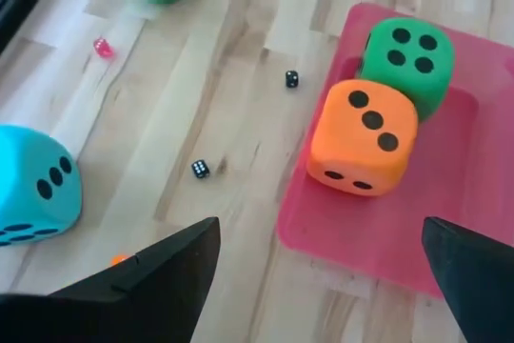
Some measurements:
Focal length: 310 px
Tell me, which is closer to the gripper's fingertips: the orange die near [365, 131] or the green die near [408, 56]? The orange die
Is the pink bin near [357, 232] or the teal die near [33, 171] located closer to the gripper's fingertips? The pink bin
